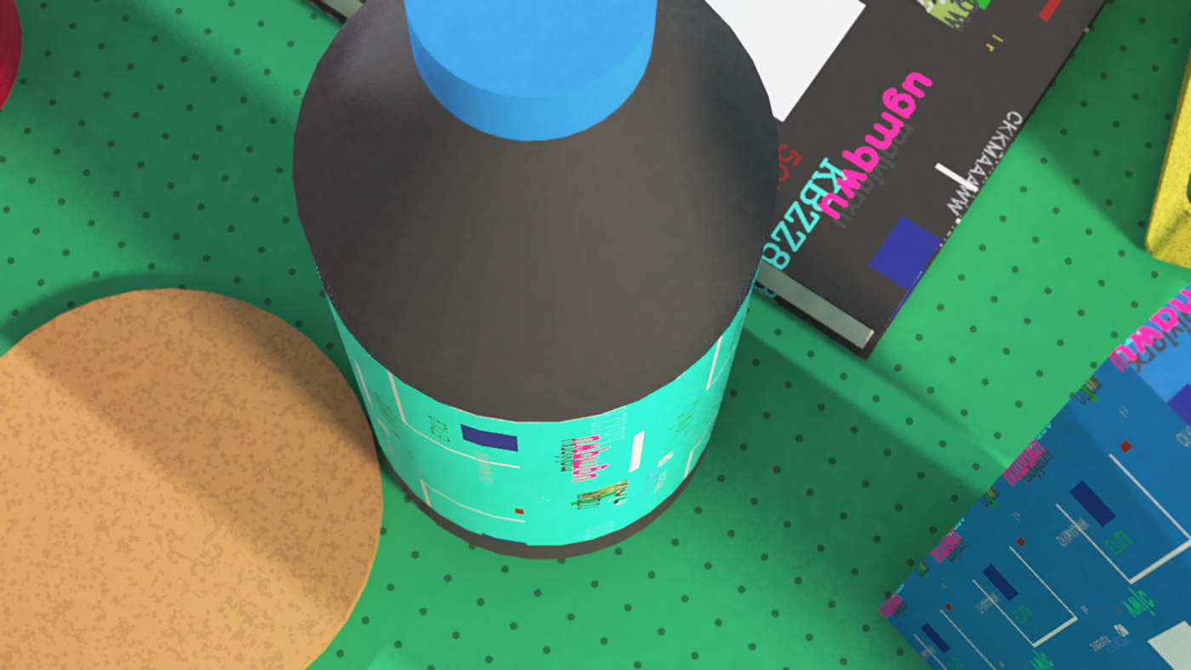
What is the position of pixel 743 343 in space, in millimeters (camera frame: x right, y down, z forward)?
(30, 2, 412)

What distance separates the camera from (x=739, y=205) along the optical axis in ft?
0.92

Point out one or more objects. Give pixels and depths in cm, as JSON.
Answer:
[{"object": "bottle", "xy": [538, 250], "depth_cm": 26.2}]

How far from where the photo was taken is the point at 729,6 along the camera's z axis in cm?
41.3

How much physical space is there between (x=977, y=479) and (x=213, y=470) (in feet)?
0.50

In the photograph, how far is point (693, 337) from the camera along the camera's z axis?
283 mm

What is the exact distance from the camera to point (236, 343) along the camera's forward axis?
0.41 meters

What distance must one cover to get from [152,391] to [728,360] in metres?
0.13

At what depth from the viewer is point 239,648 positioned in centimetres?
38.8

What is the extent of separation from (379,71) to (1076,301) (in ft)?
0.65

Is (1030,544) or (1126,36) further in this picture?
(1126,36)

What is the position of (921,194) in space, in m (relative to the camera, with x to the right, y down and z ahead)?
(0.065, -0.028, 0.401)

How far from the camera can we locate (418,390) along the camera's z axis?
297 millimetres

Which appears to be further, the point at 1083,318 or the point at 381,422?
the point at 1083,318

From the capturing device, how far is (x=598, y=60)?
0.23 m

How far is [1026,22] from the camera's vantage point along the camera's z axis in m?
0.41

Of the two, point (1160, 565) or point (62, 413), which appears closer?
point (1160, 565)

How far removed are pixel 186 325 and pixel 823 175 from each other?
13.1 centimetres
